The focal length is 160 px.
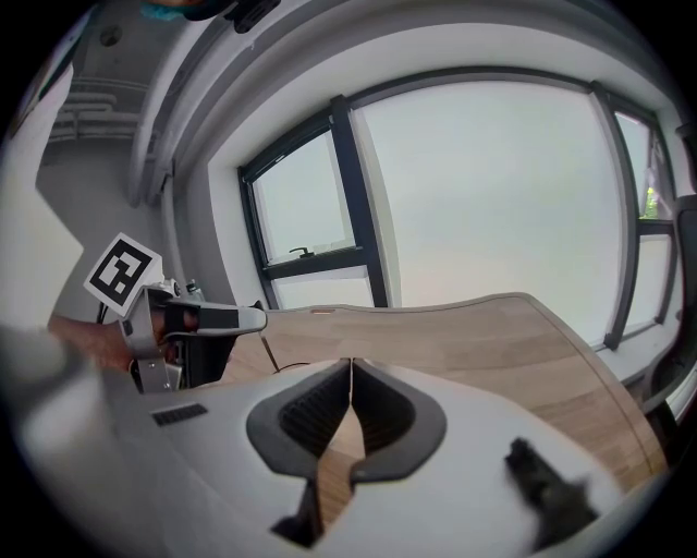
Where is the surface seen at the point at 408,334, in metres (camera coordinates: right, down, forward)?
(0.133, 0.129, 0.356)

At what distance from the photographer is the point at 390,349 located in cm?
31.9

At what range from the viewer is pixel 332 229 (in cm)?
96.1

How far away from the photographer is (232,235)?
102.0 centimetres

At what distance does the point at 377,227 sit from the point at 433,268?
358 millimetres

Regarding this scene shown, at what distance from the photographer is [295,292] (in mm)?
1205

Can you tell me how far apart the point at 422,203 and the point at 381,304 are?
21.78 inches

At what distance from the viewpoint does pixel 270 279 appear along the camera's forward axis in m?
1.249

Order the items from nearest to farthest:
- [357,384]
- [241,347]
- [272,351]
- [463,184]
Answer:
[357,384]
[272,351]
[241,347]
[463,184]

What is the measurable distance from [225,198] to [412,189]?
1.253 meters

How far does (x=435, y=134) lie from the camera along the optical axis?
59.9cm

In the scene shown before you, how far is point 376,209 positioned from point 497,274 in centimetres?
68.6

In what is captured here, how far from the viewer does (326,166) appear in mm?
852

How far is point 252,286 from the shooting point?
1145 mm

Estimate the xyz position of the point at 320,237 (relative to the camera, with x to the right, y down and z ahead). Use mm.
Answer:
(-191, -259, 1009)

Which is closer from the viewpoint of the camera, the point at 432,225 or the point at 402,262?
the point at 432,225

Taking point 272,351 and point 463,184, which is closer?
point 272,351

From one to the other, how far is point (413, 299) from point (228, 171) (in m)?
1.606

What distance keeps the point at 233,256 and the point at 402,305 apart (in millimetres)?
1180

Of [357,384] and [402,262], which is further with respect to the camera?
[402,262]

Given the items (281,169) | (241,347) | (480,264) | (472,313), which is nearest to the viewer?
(472,313)

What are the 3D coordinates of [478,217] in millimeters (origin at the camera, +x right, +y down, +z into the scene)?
(601, -286, 636)

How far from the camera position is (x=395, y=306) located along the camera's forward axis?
915 millimetres
